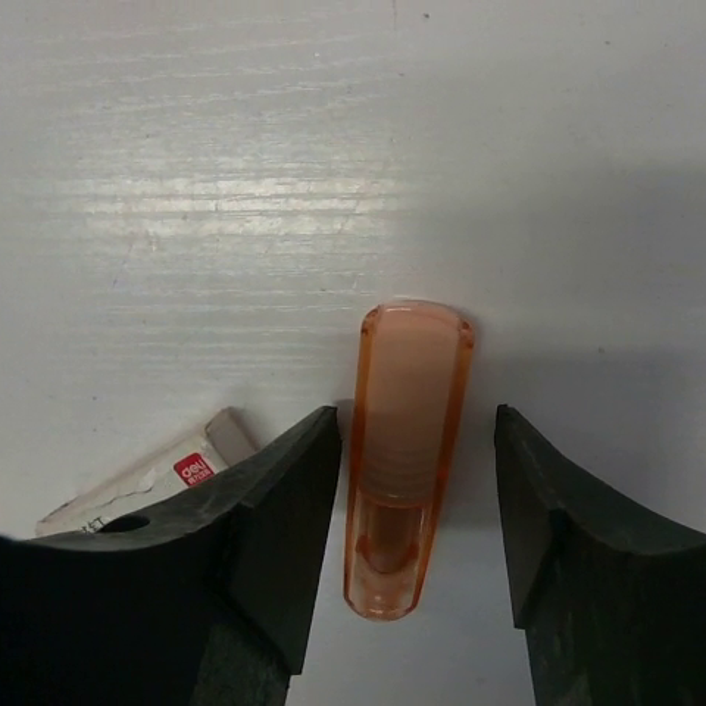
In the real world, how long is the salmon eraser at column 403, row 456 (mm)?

84

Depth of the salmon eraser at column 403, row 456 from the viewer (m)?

0.140

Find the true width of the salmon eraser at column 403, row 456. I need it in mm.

25

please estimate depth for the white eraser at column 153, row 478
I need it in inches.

5.5

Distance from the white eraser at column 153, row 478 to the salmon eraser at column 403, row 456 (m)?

0.061

